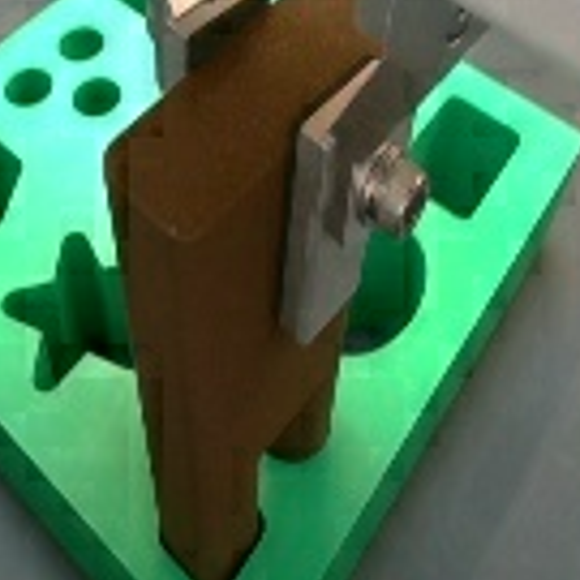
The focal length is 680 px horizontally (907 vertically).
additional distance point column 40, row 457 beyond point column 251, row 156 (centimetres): 8
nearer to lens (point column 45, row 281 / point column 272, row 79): point column 272, row 79
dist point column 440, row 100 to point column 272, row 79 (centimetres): 20
